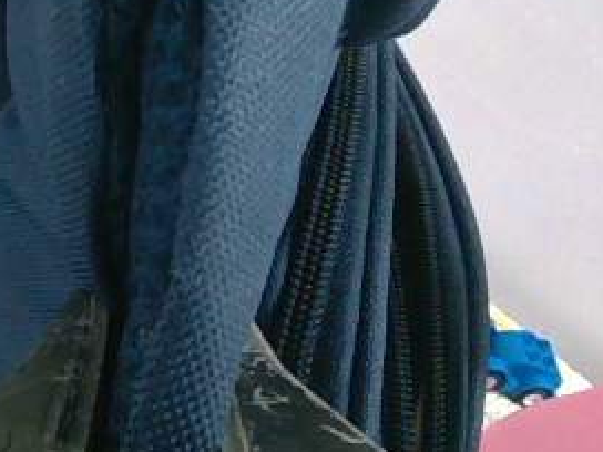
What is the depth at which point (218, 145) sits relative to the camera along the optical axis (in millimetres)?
92

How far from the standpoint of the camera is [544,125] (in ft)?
2.712

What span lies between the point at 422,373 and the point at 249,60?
3.84 inches

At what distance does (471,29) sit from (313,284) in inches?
27.43

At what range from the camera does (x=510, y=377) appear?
78.7 cm

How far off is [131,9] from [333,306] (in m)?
0.068

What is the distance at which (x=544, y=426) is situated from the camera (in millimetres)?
709

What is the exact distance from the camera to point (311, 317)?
5.66 inches

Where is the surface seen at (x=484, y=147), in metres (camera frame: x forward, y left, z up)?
(0.852, -0.155, 0.069)

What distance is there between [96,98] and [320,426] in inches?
1.57

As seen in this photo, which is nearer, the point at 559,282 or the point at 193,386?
the point at 193,386

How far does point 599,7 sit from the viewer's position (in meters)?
0.767

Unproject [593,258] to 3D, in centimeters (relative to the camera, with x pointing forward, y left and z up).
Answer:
(87.1, -24.9, -2.7)

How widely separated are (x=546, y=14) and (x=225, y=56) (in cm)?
73.3

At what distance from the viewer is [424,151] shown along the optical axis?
0.174m

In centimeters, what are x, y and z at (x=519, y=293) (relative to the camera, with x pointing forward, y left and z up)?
(90.9, -19.5, -6.1)

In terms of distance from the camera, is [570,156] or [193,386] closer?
[193,386]

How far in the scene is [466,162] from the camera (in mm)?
864

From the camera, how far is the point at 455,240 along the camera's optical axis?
0.183 metres

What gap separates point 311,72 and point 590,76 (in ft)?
2.423
